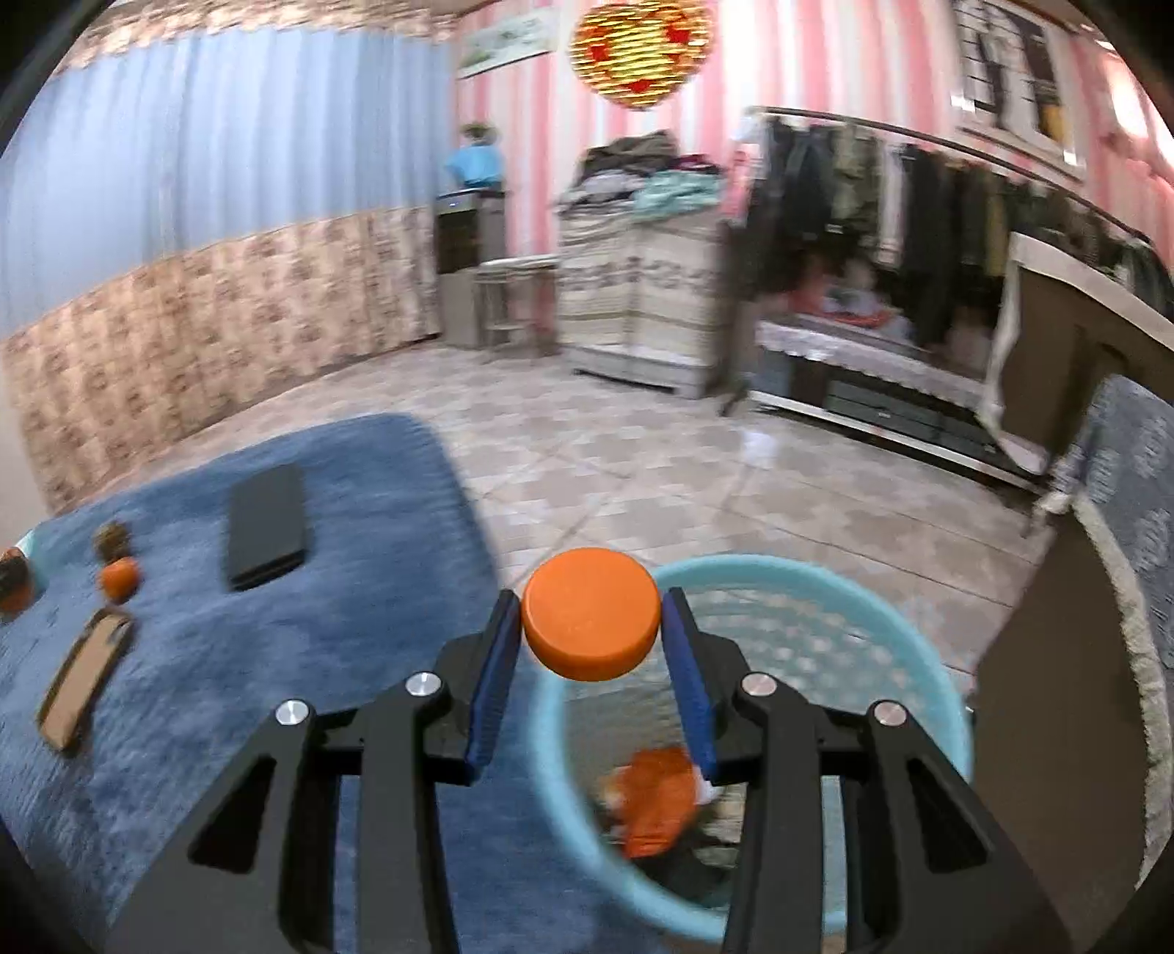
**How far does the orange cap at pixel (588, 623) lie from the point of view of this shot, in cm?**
11 cm

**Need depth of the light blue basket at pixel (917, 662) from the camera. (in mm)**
215 mm

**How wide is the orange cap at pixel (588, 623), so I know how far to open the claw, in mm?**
35 mm

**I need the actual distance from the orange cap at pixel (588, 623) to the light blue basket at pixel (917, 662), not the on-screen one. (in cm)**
25 cm

